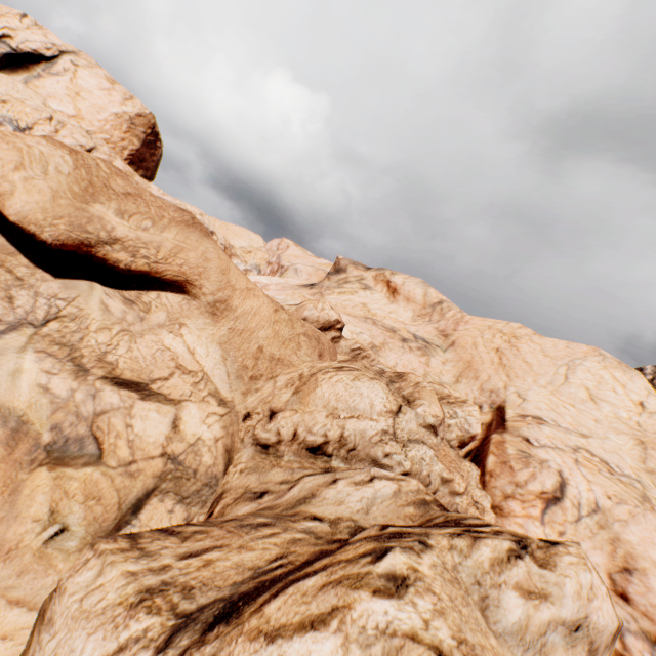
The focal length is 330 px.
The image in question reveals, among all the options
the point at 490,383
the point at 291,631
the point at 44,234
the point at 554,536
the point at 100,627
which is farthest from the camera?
the point at 490,383

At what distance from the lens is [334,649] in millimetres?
2805

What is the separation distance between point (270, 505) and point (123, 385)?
16.2ft

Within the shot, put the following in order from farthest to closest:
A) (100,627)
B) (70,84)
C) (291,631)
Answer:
(70,84) > (100,627) > (291,631)

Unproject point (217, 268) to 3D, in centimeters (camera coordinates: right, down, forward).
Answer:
(-402, -219, 1196)

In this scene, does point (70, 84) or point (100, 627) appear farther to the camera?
point (70, 84)

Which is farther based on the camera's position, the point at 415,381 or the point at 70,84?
the point at 70,84

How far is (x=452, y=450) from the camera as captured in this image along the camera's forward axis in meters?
12.7

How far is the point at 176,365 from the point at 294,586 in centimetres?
815

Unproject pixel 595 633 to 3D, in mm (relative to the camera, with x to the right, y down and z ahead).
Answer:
(3100, 3553, 3809)

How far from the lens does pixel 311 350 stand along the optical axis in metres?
13.5

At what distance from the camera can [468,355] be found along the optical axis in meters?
23.0

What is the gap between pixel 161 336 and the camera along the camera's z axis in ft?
34.0

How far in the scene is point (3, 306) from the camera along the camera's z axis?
8969 mm

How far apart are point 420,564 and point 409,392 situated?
8.77m

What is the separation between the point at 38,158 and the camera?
9766mm

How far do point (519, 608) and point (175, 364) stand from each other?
9.73 metres

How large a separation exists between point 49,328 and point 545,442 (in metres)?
18.7

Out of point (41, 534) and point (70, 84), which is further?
point (70, 84)

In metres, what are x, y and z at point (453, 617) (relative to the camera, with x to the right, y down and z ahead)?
(1.24, 2.86, 3.24)

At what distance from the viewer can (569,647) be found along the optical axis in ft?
12.0

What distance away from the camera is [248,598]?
3852 millimetres

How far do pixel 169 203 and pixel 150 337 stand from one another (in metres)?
5.84
